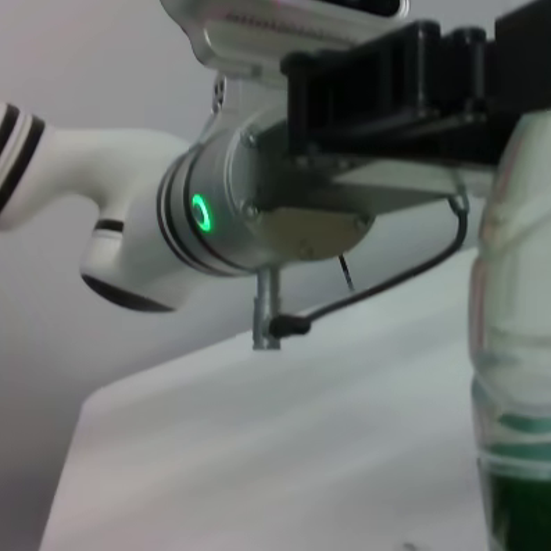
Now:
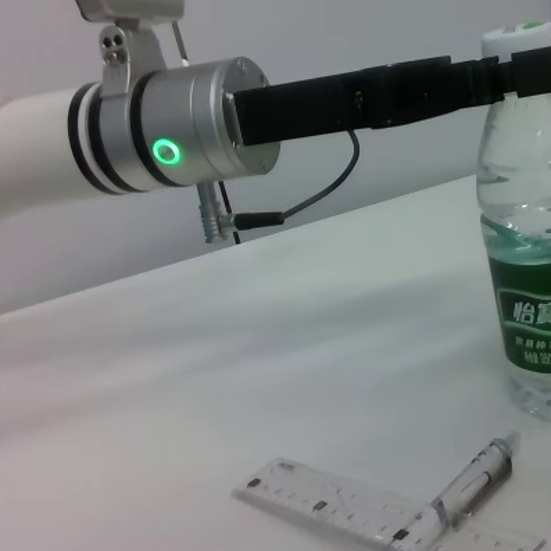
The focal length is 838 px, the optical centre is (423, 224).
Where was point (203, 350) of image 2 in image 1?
[325, 411]
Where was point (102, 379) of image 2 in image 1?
[232, 443]
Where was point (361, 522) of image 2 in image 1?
out of view
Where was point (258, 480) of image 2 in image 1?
out of view
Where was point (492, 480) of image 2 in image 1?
out of view
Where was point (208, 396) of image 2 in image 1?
[333, 463]
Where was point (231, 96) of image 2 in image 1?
moved
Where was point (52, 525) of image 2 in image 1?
out of view
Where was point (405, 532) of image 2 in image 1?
out of view
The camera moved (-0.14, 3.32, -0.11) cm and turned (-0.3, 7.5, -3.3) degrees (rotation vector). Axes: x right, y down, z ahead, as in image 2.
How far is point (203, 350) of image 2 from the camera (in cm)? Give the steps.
In image 1: (325, 411)
Lens distortion: small
With the camera's turn undone = (325, 411) rotated by (0.3, -7.5, 3.3) degrees = (201, 402)
Shift in y = 402 - 350 = 52 px
Pixels from centre = 402 - 224 = 178 px
Depth = (focal length * move down - pixels from centre * move ahead) / shift = (838 * 3.32 - 178 * (-0.11)) / 52 = (2782.16 - (-19.58)) / 52 = 2801.74 / 52 = 53.9 cm
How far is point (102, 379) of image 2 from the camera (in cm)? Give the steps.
In image 1: (232, 443)
Lens distortion: small
With the camera's turn undone = (232, 443) rotated by (0.3, -7.5, 3.3) degrees = (100, 432)
Shift in y = 432 - 379 = 53 px
Pixels from centre = 432 - 224 = 208 px
Depth = (focal length * move down - pixels from centre * move ahead) / shift = (838 * 3.32 - 208 * (-0.11)) / 53 = (2782.16 - (-22.88)) / 53 = 2805.04 / 53 = 52.9 cm
